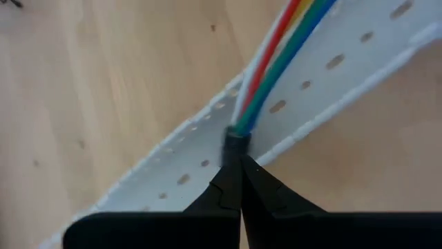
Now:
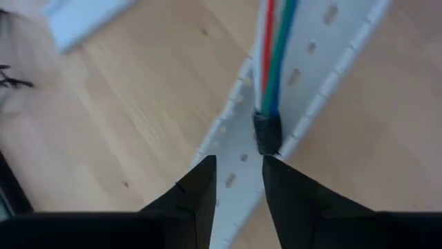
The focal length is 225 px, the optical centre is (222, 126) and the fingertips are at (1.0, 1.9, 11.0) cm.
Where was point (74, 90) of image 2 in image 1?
[64, 29]
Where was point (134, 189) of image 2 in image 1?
[88, 152]
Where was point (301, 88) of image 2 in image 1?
[282, 119]
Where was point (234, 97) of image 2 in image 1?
[212, 104]
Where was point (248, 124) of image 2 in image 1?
[218, 135]
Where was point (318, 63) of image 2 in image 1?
[307, 100]
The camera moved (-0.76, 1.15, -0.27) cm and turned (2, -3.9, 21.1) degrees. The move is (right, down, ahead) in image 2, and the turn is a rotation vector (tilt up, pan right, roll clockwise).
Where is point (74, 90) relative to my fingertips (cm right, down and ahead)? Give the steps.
In image 1: (64, 29)
Lens distortion: small
Without the rotation = (64, 29) rotated by (-2, 3.9, -21.1) degrees = (66, 99)
Disparity in y = 99 - 90 = 9 px, too small to triangulate
Estimated depth ≈ 25.4 cm
Right of the camera ≈ -16.9 cm
Down from the camera ≈ -4.1 cm
Offset = (right, down, depth) - fingertips = (-16.9, -4.1, 25.4) - (1.0, 1.9, 11.0) = (-17.9, -6.0, 14.4) cm
If I closed now, would that point be between the fingertips? no
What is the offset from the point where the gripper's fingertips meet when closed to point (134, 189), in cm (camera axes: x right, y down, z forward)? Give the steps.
In image 1: (88, 152)
Lens distortion: small
Without the rotation = (88, 152) rotated by (-2, 3.9, -21.1) degrees = (126, 201)
Disparity in y = 201 - 189 = 12 px
Pixels from centre = 201 - 126 = 75 px
Depth = (focal length · move down - pixels from centre · move ahead) / disparity = (225 · 1.15 - 75 · (-0.27)) / 12 = (258.75 - (-20.25)) / 12 = 279 / 12 = 23.2 cm
Right of the camera = (x - centre x) · depth / focal length = (134 - 222) · 23.2 / 225 = -9.1 cm
Down from the camera = (y - centre y) · depth / focal length = (189 - 126) · 23.2 / 225 = 6.5 cm
Offset = (right, down, depth) - fingertips = (-9.1, 6.5, 23.2) - (1.0, 1.9, 11.0) = (-10.1, 4.6, 12.2) cm
If I closed now, would that point be between the fingertips? no
